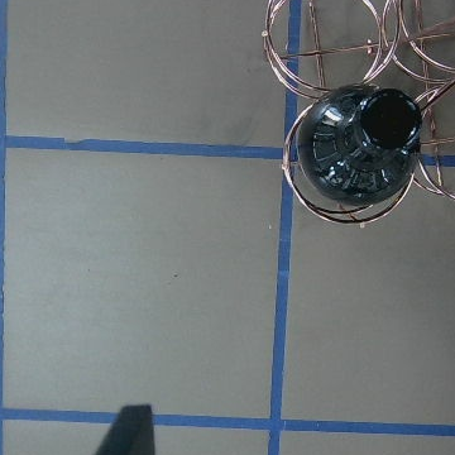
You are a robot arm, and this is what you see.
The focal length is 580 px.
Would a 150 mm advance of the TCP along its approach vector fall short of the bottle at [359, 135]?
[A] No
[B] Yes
[A]
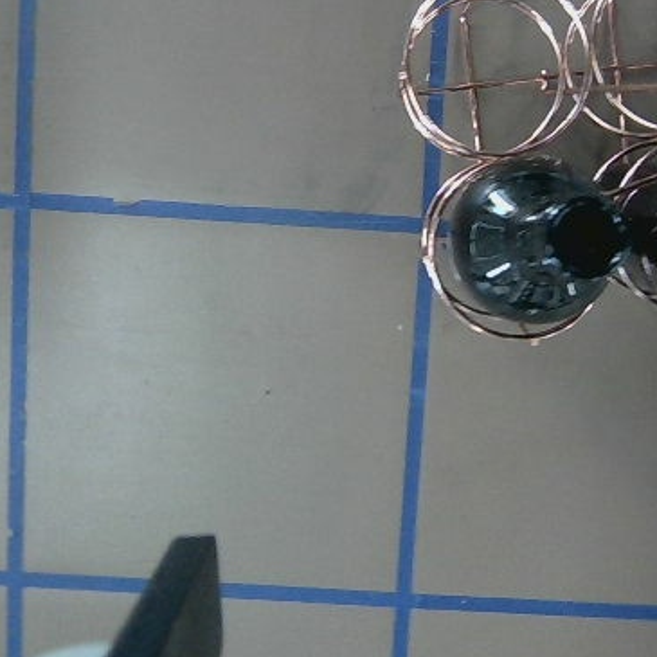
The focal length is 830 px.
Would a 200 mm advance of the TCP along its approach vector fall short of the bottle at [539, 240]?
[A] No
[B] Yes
[A]
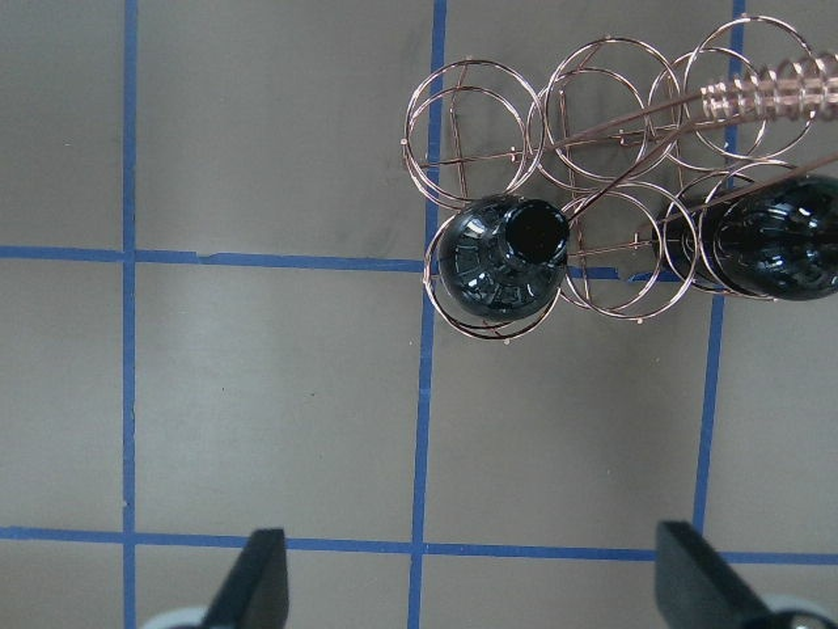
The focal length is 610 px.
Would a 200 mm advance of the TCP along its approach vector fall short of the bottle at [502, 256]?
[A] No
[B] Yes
[A]
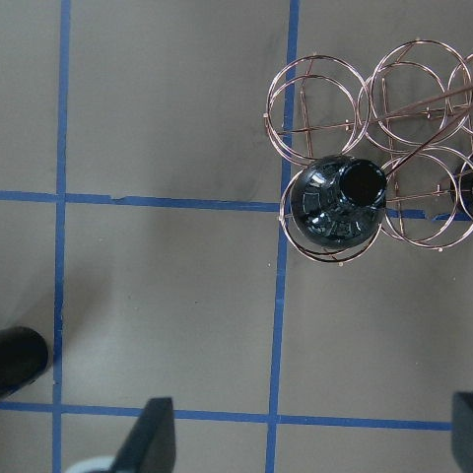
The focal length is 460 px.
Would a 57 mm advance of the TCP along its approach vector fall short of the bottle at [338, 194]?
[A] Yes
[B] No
[A]
